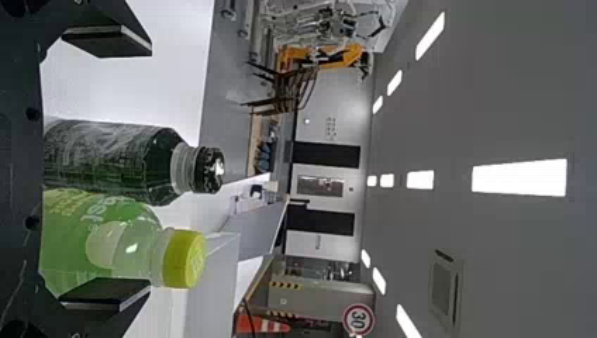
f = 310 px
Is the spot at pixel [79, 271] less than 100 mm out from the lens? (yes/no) No
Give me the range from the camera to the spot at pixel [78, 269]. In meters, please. ~0.138 m
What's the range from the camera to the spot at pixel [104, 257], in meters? ~0.140 m
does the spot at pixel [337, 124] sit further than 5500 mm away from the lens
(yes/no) Yes
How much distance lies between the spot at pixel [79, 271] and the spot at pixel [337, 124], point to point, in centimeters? ~751.3 cm
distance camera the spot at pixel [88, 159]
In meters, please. ~0.200 m
